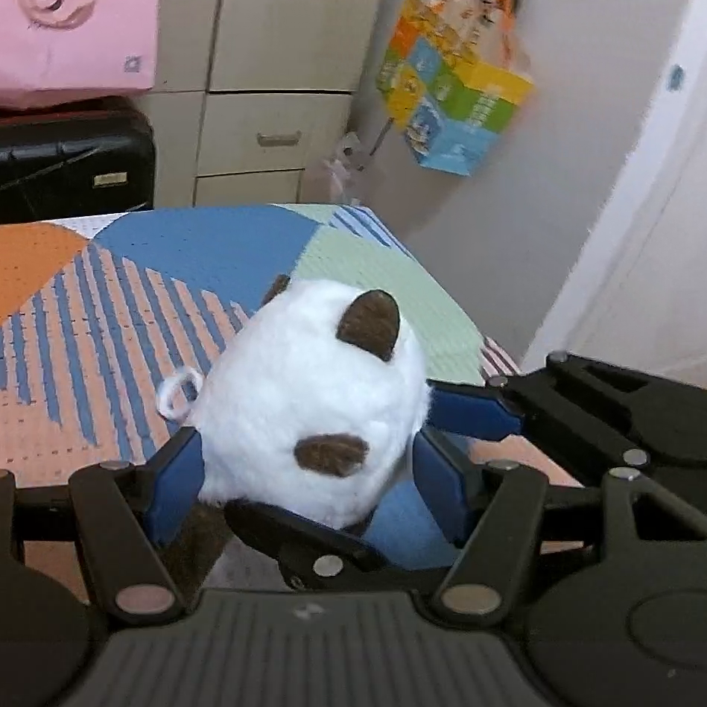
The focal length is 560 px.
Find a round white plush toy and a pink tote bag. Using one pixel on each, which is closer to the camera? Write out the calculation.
Round white plush toy: at (308, 415), depth ≈ 13.7 cm
Pink tote bag: at (56, 15), depth ≈ 65.2 cm
Depths: 13.7 < 65.2
Closer to the camera: round white plush toy
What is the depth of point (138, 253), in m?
0.321
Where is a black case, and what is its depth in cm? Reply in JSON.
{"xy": [76, 159], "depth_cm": 71.3}
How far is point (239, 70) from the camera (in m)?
0.983
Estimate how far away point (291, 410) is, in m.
0.139
